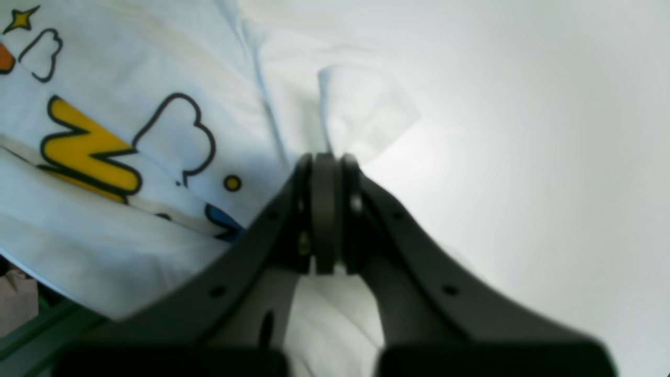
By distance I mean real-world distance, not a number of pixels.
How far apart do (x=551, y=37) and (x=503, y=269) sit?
131 millimetres

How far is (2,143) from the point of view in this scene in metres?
0.15

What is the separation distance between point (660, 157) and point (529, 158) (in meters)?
0.08

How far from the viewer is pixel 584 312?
18.0cm

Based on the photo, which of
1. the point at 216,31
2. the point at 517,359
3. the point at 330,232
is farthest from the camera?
the point at 216,31

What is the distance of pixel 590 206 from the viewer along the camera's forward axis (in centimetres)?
16.5

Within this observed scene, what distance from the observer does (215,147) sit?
0.15m

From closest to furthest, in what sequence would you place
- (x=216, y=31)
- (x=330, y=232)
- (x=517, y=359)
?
(x=517, y=359)
(x=330, y=232)
(x=216, y=31)

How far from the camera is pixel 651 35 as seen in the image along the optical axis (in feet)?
0.49

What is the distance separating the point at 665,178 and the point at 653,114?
0.04m

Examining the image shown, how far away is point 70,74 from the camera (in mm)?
148

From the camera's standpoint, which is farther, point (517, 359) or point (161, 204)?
point (161, 204)

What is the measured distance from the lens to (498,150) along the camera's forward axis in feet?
0.52

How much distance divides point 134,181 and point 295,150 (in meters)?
0.10

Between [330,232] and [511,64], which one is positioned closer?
[330,232]

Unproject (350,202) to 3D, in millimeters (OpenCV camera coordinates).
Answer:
(5, 4, 94)

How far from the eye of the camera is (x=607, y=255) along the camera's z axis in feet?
0.56

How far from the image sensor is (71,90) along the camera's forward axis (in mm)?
149

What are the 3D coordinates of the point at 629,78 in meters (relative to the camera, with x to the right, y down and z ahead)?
(0.158, -0.059, 0.152)

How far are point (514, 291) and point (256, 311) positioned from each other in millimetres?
174

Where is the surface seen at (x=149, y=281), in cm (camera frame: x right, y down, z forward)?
(-10.2, 5.1, 15.7)

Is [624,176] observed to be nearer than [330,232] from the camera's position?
No

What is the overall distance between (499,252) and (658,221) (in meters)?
0.10
